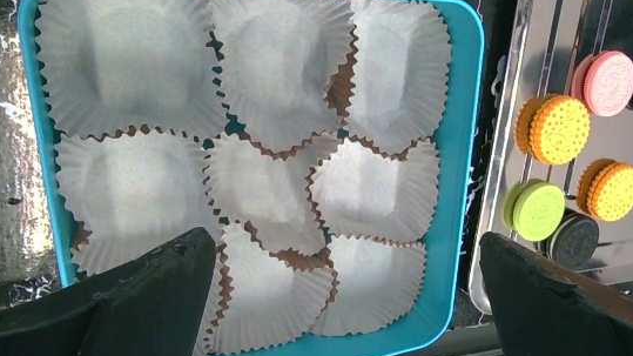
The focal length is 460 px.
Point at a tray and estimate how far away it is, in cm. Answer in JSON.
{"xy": [571, 18], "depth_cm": 30.1}
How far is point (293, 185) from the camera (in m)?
0.230
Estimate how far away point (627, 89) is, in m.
0.328
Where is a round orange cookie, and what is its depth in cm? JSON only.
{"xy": [560, 126], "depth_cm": 30.7}
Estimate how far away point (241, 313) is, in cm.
23.7
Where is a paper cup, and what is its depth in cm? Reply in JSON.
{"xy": [127, 61], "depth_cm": 20.2}
